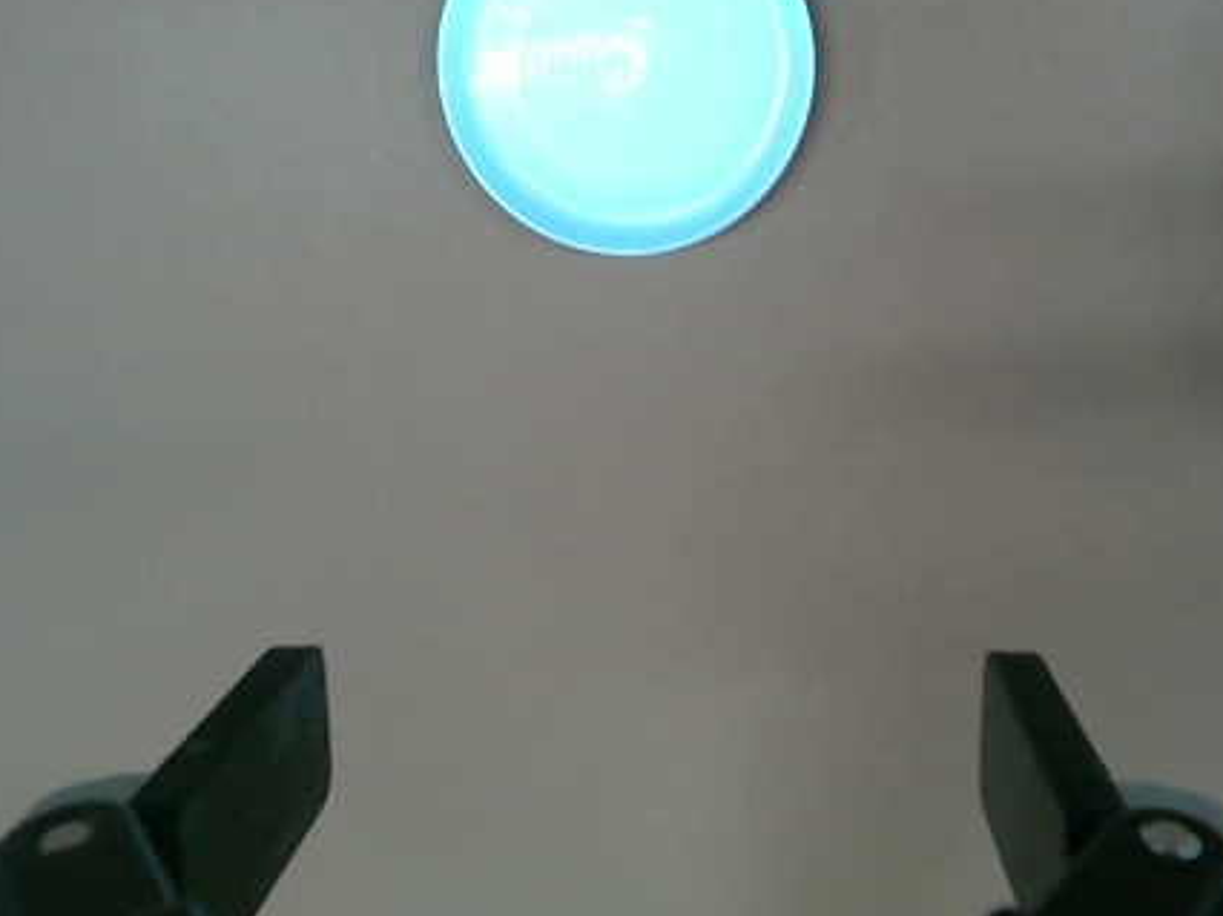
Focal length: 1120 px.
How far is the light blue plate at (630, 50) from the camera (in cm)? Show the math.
True span ≈ 18.4 cm
Edges: (440, 61), (813, 61)
Span in the image = 813 − 440 = 373 px
Depth = focal length × true span / span in the image = 1120 × 18.4 / 373 = 55.2 cm
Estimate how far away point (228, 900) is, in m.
0.13
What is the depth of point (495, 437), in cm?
59.6
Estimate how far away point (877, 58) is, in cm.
55.3
